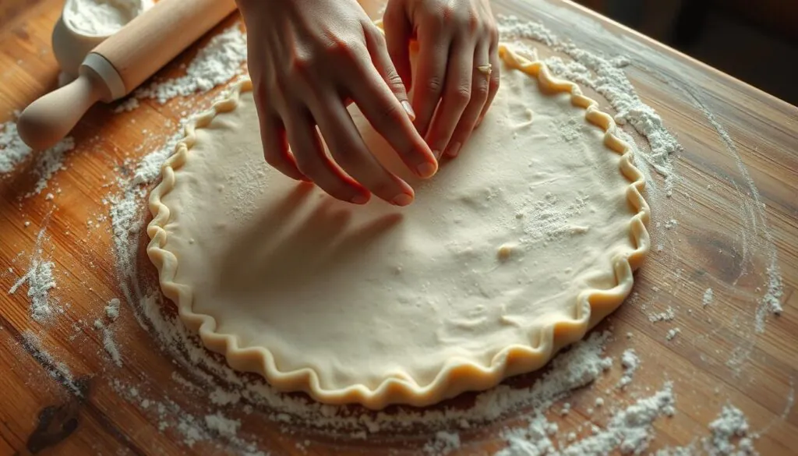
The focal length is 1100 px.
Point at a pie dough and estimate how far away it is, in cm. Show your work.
Position in the image: (411, 261)
Endpoints: (160, 277), (646, 221)
Span in pixels = √((646 - 160)² + (277 - 221)²) = 489 px
True span ≈ 31.0 cm
Depth = focal length · true span / span in pixels = 1100 · 31.0 / 489 = 69.7 cm
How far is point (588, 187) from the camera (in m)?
0.716
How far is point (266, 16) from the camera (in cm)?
68.1
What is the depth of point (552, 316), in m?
0.657
